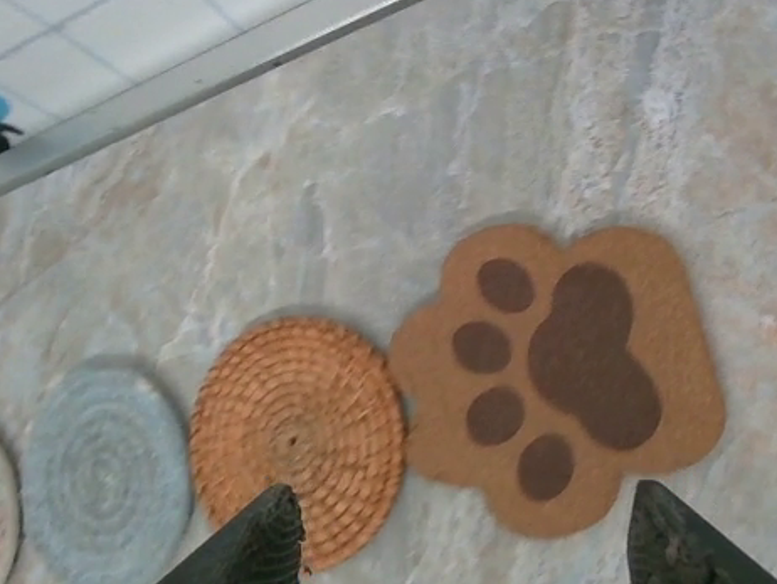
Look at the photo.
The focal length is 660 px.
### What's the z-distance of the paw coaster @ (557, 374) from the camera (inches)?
10 in or so.

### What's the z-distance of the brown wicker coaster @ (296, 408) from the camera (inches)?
11 in or so.

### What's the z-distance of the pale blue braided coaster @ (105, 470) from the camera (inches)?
12 in or so.

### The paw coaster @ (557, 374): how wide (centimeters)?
Approximately 11 cm.

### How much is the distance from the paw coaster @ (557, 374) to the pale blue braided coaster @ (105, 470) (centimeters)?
Roughly 22 cm in a straight line.

